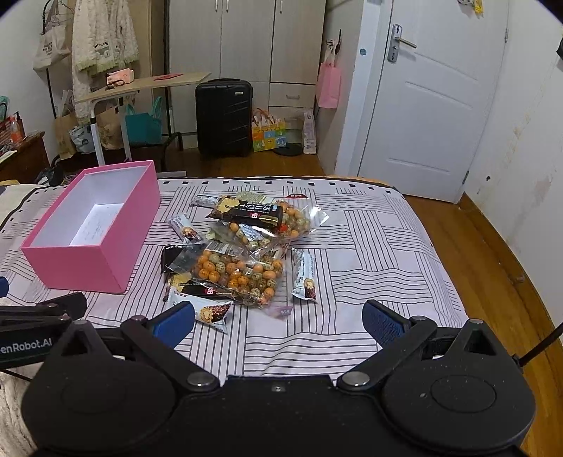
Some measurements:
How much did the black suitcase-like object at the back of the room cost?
Can't tell from the photo.
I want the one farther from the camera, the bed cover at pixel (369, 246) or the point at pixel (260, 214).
The bed cover
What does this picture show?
A black gripper reaches over a striped cloth surface holding a pile of snack packets and a pink box with a white inside, in a lived-in room.
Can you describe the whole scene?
A striped cover is spread out in front of the gripper, with assorted packets heaped in the middle and a pink box with a white interior on the left. Behind it are a small table, a dark upright case, pale cabinets and hanging bags. A white door stands on the right above a brown wooden floor.
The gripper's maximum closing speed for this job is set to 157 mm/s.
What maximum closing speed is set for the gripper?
The maximum closing speed is set to 157 mm/s.
